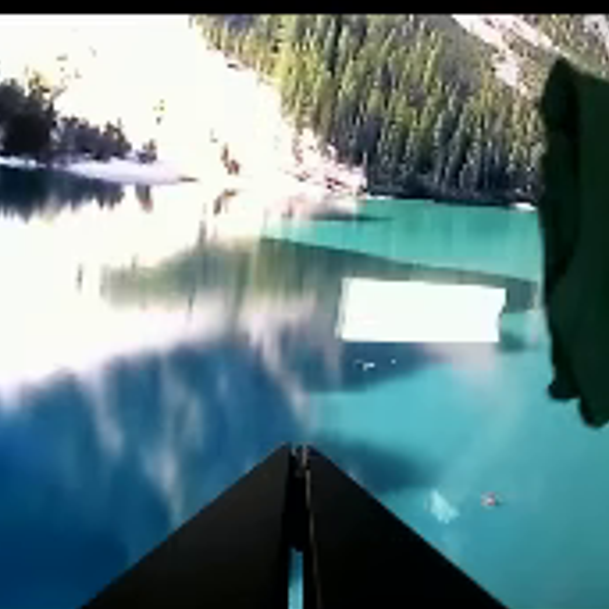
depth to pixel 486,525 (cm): 49.1
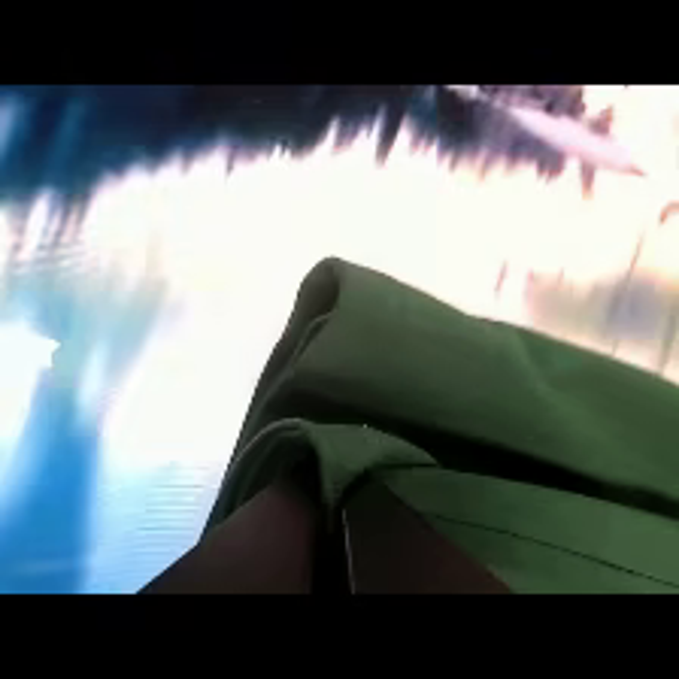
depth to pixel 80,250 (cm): 18.4
